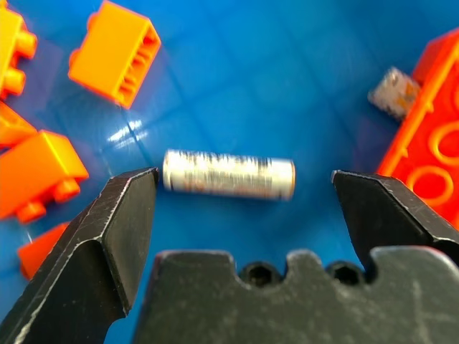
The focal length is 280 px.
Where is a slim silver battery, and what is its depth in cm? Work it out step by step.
Pixel: (228, 175)
Opposite edges: (162, 169), (294, 180)
Span in the image = √((294 - 162)² + (180 - 169)²) = 132 px
Actual span ≈ 4.6 cm
Depth = focal length × actual span / span in the image = 280 × 4.6 / 132 = 9.8 cm
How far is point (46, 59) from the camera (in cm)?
11.1
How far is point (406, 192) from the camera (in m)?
0.074
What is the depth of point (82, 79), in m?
0.096
